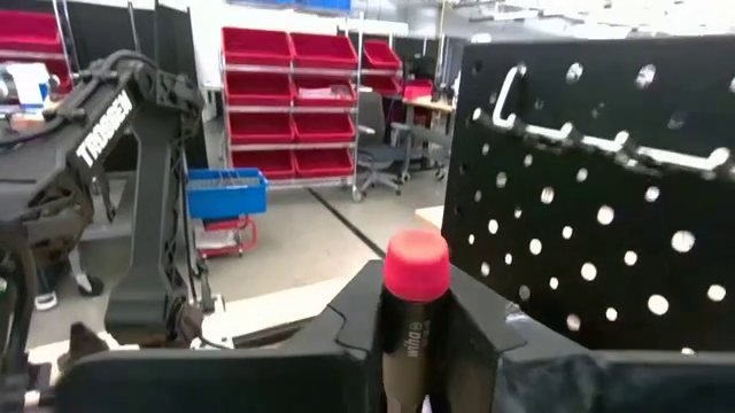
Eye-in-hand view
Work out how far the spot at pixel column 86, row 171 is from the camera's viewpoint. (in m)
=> 0.32 m.
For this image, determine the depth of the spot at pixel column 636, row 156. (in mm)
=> 130 mm.
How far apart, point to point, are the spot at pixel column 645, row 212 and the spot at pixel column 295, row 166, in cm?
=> 338 cm.
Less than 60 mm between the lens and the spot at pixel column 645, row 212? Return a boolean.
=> False
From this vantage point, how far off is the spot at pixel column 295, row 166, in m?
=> 3.40 m.
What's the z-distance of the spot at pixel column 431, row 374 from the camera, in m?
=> 0.09 m.
